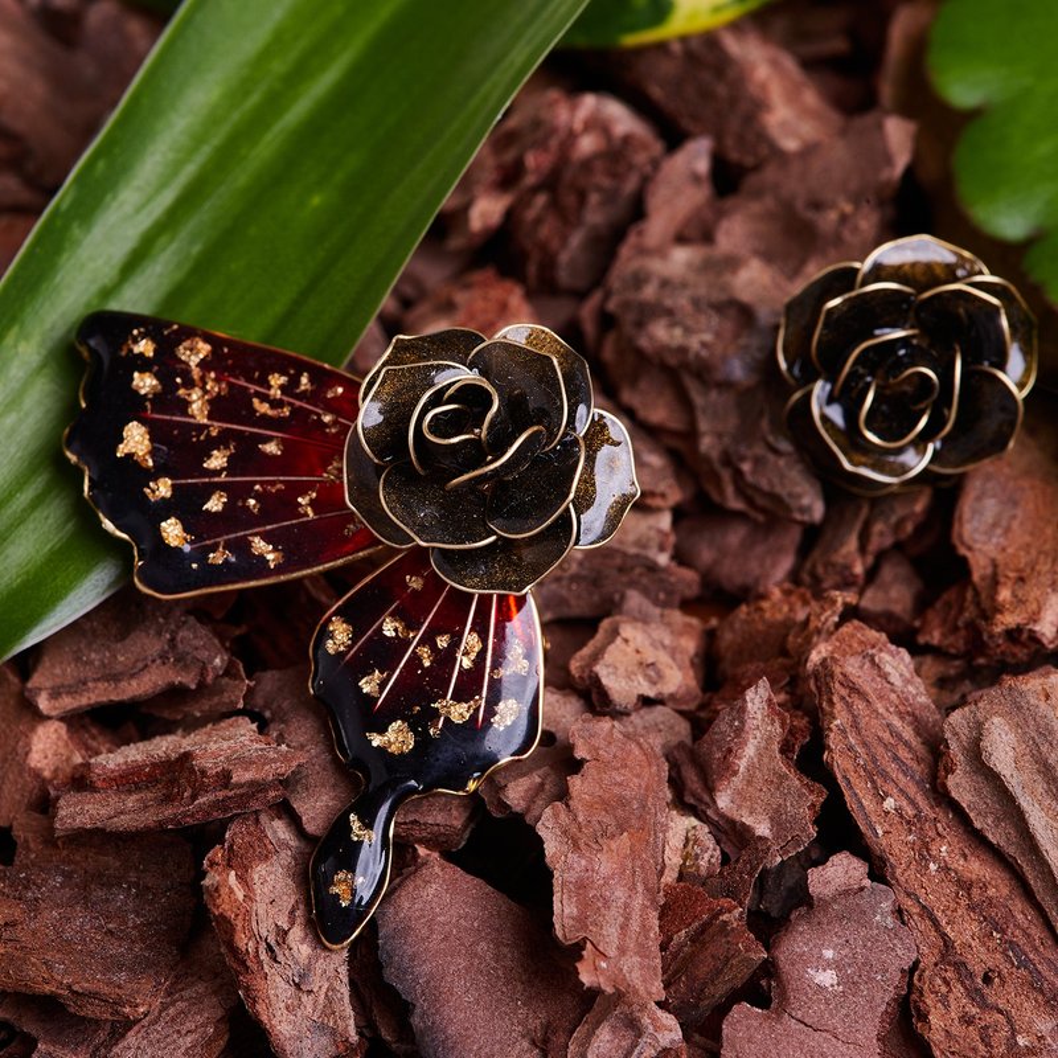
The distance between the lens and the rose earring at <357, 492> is 14 cm.
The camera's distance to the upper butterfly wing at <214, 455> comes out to 14 cm.
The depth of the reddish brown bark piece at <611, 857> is 13 cm.
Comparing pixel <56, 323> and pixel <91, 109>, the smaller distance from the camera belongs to pixel <56, 323>.
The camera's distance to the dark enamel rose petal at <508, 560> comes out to 14 cm.
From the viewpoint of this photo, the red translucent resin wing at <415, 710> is 14 cm away.
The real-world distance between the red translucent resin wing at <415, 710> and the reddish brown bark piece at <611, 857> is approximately 2 cm.
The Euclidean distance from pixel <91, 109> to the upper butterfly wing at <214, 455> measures 6 cm.
